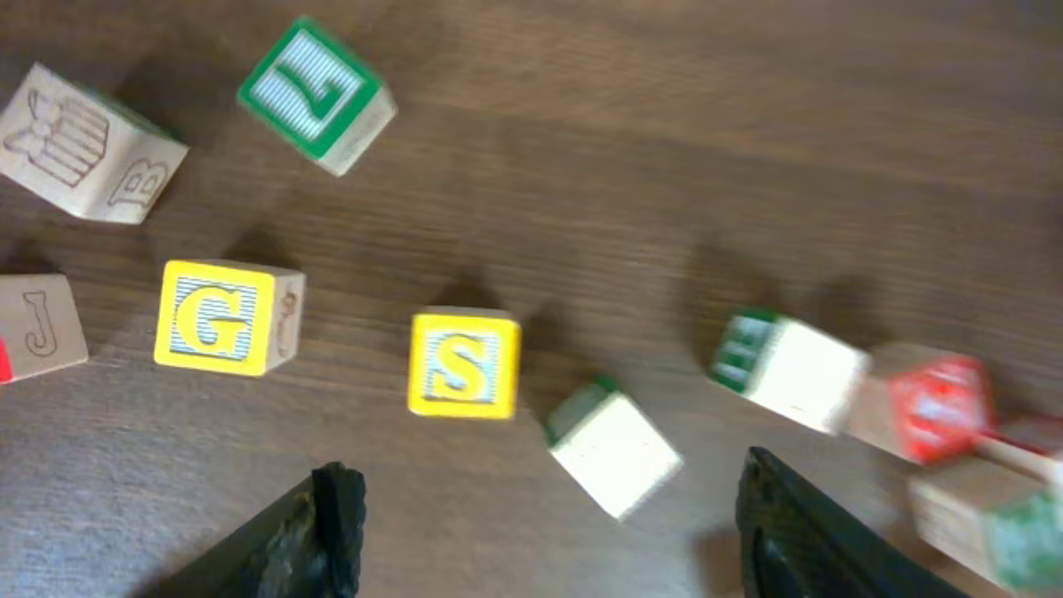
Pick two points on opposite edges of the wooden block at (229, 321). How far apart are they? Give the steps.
True size ≈ 3.3 cm
Endpoints: (223, 370), (237, 263)
Apparent size = √((237 - 223)² + (370 - 263)²) = 108 px
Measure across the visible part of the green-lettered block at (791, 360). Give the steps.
True size ≈ 3.2 cm
Endpoints: (769, 407), (807, 326)
Apparent size = √((807 - 769)² + (407 - 326)²) = 89 px
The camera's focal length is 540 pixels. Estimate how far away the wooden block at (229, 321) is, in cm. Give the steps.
Depth = focal length · true size / apparent size = 540 · 3.3 / 108 = 16.5 cm
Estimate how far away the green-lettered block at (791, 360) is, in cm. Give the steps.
Depth = focal length · true size / apparent size = 540 · 3.2 / 89 = 19.4 cm
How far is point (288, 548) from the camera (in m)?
0.07
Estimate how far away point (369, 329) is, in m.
0.20
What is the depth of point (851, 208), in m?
0.22
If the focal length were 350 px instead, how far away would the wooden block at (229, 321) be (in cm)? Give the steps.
Depth = focal length · true size / apparent size = 350 · 3.3 / 108 = 10.7 cm
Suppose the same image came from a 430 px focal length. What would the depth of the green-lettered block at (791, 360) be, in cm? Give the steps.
Depth = focal length · true size / apparent size = 430 · 3.2 / 89 = 15.5 cm
